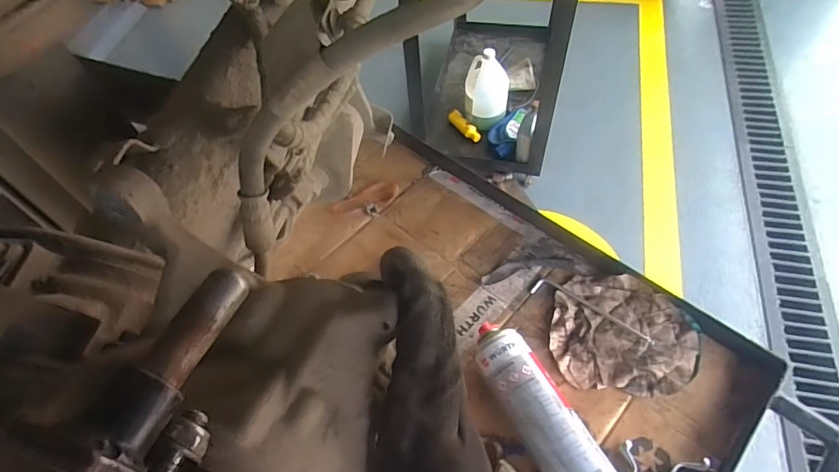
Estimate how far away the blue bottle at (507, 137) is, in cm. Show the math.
Endpoints: (520, 108), (504, 159)
Real size ~ 19.8 cm
Size in pixels = sqrt((520 - 504)**2 + (159 - 108)**2) = 53 px
Focal length ~ 500 px
Depth = focal length * real size / size in pixels = 500 * 19.8 / 53 = 186.8 cm
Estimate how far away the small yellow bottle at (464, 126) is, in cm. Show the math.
Endpoints: (449, 112), (479, 141)
Real size ~ 15.8 cm
Size in pixels = sqrt((479 - 449)**2 + (141 - 112)**2) = 42 px
Depth = focal length * real size / size in pixels = 500 * 15.8 / 42 = 188.1 cm
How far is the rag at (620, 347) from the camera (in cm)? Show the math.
Endpoints: (548, 335), (699, 335)
Real size ~ 19.3 cm
Size in pixels = 699 - 548 = 151 px
Depth = focal length * real size / size in pixels = 500 * 19.3 / 151 = 63.9 cm
